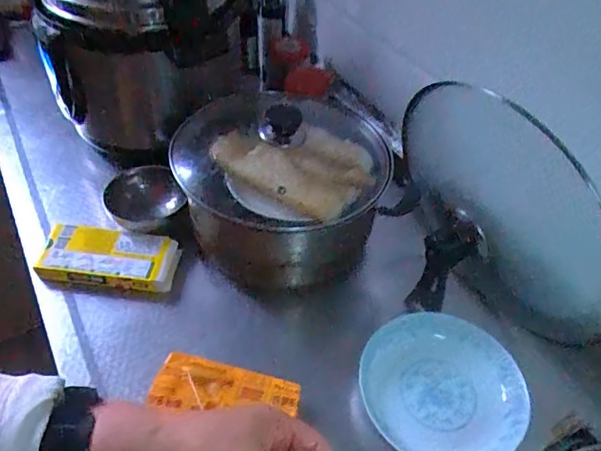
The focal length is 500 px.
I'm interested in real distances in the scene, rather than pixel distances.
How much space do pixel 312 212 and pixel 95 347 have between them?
0.296 m

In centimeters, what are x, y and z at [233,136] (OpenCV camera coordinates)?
(-8.2, -10.9, 61.6)

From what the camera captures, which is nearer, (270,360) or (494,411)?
(494,411)

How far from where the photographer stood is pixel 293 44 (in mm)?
846

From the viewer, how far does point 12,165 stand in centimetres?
83.5

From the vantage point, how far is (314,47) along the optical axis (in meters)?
0.823

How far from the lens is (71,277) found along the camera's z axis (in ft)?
2.041

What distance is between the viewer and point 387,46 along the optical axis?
926 mm

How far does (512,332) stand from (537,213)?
13.5 cm

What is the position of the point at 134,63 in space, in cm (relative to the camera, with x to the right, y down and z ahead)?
(-23.3, -22.8, 70.1)

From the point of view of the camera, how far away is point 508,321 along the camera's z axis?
1.808ft

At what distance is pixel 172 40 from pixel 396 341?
1.571 feet

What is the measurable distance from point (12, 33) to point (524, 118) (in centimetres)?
106.8

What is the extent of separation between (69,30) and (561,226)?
2.093 ft

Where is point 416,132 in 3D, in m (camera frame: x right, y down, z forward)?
(0.130, -0.105, 0.561)

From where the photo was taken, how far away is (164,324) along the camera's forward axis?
1.976 ft

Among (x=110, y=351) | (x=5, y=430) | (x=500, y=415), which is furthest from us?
(x=110, y=351)

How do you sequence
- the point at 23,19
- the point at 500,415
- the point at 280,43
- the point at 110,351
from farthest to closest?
the point at 23,19, the point at 280,43, the point at 110,351, the point at 500,415

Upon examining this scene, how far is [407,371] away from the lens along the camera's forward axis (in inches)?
21.82

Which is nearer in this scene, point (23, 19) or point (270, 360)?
point (270, 360)

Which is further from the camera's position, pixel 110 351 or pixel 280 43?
pixel 280 43

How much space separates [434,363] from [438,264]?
4.33 inches

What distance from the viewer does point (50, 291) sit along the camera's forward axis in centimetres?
62.5
